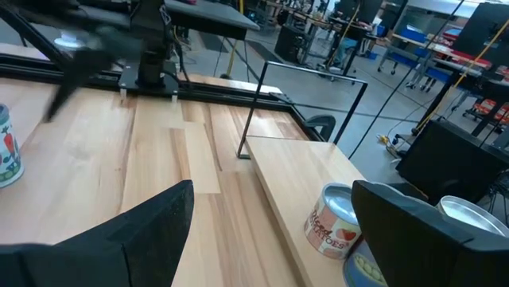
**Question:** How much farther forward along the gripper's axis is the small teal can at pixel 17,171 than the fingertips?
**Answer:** 19.0 centimeters.

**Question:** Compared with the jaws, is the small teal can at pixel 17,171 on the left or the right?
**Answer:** Left.

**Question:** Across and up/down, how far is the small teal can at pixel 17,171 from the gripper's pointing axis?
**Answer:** Left by 30.4 centimeters / down by 8.6 centimeters.

